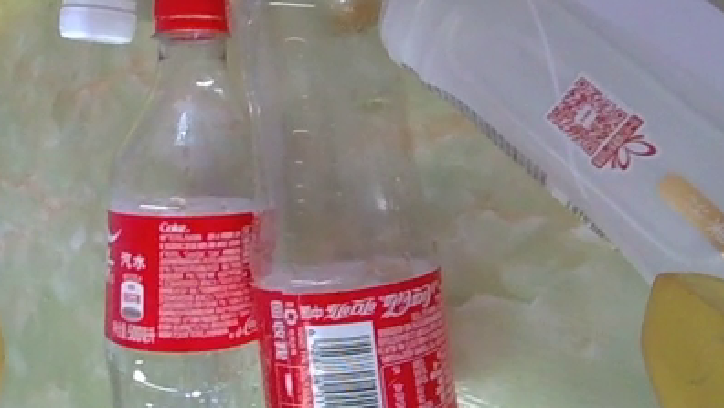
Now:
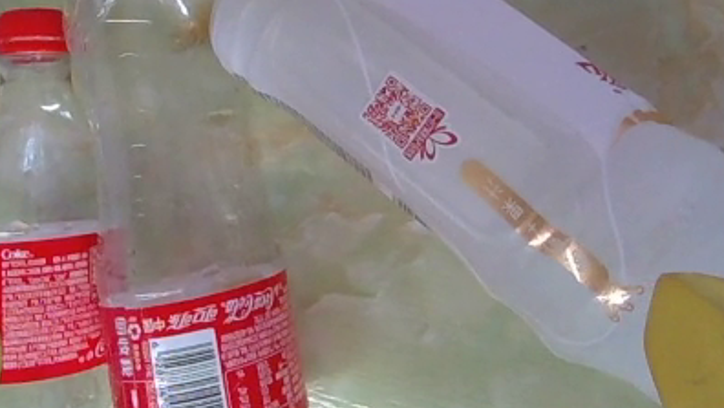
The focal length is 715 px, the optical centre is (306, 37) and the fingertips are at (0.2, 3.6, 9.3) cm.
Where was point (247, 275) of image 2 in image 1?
[405, 270]
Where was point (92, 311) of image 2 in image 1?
[242, 290]
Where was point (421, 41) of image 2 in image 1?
[618, 42]
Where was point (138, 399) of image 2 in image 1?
[291, 384]
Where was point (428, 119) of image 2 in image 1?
[623, 127]
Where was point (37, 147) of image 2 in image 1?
[190, 123]
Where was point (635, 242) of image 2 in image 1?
out of view
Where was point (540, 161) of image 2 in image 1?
out of view
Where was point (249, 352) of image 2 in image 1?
[406, 349]
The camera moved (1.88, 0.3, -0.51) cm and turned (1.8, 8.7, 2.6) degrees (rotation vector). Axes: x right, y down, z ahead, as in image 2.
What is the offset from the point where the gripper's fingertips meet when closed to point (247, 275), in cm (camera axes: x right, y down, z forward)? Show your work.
Same point in image 1: (405, 270)
Lens distortion: small
Corrected for the turn = (405, 270) rotated by (-1.8, -8.7, -2.6) degrees = (307, 290)
Shift in x = 307 - 247 = 60 px
Pixels from centre = 307 - 306 = 1 px
Depth = (focal length × move right - pixels from centre × move ahead) / shift = (715 × 1.88 - 1 × (-0.51)) / 60 = (1344.2 - (-0.51)) / 60 = 1344.71 / 60 = 22.4 cm
Right of the camera = (x - centre x) × depth / focal length = (247 - 306) × 22.4 / 715 = -1.8 cm
Down from the camera = (y - centre y) × depth / focal length = (275 - 37) × 22.4 / 715 = 7.5 cm
From the fingertips = (right, down, depth) - fingertips = (-1.8, 7.5, 22.4) - (0.2, 3.6, 9.3) = (-2.0, 3.9, 13.1) cm
Between the fingers? no
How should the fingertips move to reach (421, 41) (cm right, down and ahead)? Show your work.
Same point in image 1: (618, 42)
Lens distortion: small
Corrected for the turn = (618, 42) rotated by (-1.8, -8.7, -2.6) degrees = (496, 53)
Shift in x = 496 - 421 = 75 px
Pixels from centre = 496 - 306 = 190 px
Depth = (focal length × move right - pixels from centre × move ahead) / shift = (715 × 1.88 - 190 × (-0.51)) / 75 = (1344.2 - (-96.9)) / 75 = 1441.1 / 75 = 19.2 cm
Right of the camera = (x - centre x) × depth / focal length = (421 - 306) × 19.2 / 715 = 3.1 cm
Down from the camera = (y - centre y) × depth / focal length = (41 - 37) × 19.2 / 715 = 0.1 cm
From the fingertips = (right, down, depth) - fingertips = (3.1, 0.1, 19.2) - (0.2, 3.6, 9.3) = (2.9, -3.5, 9.9) cm
Between the fingers? no
